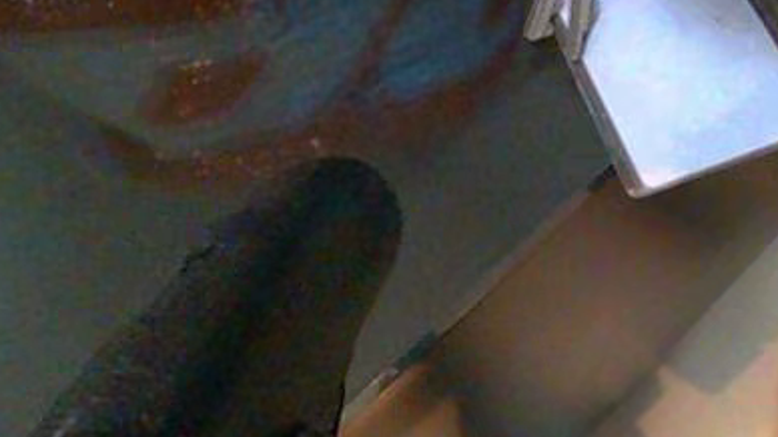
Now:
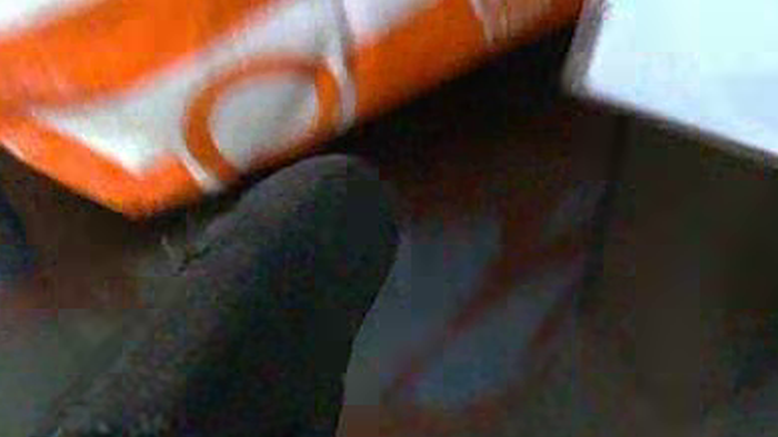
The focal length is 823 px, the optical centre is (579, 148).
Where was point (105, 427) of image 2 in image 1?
on the gripper
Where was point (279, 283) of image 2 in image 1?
on the gripper
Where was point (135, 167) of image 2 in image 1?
out of view
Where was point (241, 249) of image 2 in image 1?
on the gripper
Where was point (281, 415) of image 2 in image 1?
on the gripper
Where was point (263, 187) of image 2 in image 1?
on the gripper
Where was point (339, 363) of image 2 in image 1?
on the gripper
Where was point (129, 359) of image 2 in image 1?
on the gripper
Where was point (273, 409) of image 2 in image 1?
on the gripper
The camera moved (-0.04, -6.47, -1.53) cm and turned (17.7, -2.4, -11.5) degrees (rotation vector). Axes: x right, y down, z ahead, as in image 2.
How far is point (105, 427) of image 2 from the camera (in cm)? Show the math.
Same point in image 1: it moves with the camera, so can't triangulate
Depth ~ 5.6 cm
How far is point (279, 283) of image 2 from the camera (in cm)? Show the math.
Same point in image 1: it moves with the camera, so can't triangulate
Depth ~ 7.2 cm
